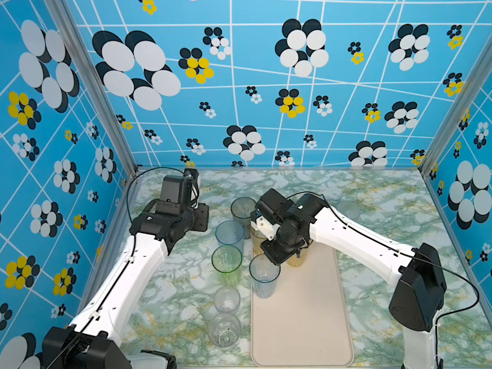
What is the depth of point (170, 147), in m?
1.194
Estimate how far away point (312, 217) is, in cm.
58.3
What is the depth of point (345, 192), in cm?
115.4
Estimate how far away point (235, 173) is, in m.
1.222
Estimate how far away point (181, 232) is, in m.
0.599
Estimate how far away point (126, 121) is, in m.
1.098
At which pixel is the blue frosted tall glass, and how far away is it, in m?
(229, 232), 0.944 m
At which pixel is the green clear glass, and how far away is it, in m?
(226, 258), 0.892 m
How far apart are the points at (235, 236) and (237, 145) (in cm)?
39.5
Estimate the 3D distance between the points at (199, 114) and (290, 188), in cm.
42.9
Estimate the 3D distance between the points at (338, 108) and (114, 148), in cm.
83.4
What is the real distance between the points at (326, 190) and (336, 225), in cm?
61.3
